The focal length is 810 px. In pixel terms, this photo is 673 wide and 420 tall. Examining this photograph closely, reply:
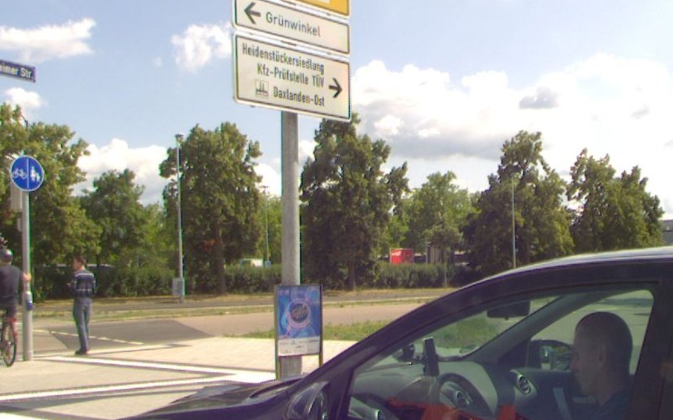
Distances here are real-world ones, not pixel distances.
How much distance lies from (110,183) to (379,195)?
16.4m

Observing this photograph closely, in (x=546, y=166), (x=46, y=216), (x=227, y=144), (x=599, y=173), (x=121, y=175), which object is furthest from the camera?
(x=599, y=173)

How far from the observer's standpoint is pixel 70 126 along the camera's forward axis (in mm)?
44164

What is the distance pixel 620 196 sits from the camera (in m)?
73.3

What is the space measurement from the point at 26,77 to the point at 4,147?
105 feet

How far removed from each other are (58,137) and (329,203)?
54.9 ft

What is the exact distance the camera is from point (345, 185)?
5154 centimetres

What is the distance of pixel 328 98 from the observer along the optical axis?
10843 mm

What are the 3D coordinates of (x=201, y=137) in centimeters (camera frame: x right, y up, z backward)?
(-749, 384, -4659)

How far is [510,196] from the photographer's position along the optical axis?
222 ft

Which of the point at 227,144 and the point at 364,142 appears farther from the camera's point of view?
the point at 364,142

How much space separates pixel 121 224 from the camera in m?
48.4

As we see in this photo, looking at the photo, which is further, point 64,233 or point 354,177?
point 354,177

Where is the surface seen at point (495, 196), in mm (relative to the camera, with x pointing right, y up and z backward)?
(12905, 1066, -64807)

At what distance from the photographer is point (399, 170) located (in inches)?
2087

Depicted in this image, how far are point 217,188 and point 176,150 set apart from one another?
332cm

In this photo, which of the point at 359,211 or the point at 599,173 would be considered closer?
the point at 359,211

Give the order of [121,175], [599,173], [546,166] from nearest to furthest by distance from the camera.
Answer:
[121,175] → [546,166] → [599,173]

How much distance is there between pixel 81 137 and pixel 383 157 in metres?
19.1

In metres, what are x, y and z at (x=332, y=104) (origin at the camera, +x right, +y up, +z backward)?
(-0.03, 1.35, -10.91)

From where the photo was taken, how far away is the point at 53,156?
4241 centimetres

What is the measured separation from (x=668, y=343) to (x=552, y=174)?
6770 cm

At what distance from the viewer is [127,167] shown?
50.1 m
